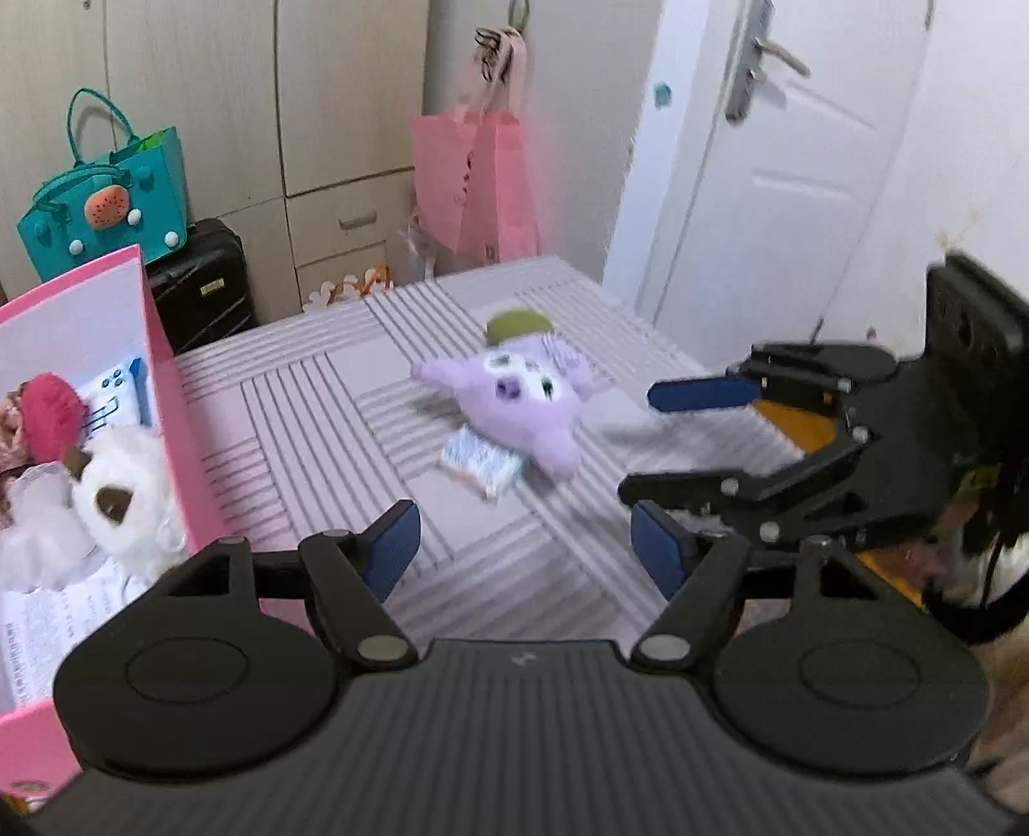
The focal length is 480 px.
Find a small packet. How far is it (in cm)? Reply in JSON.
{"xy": [491, 468], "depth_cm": 26.3}
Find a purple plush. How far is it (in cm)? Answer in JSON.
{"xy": [519, 393], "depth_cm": 26.3}
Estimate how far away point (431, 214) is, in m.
0.91
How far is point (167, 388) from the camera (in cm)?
20.3
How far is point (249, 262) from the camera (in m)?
0.93
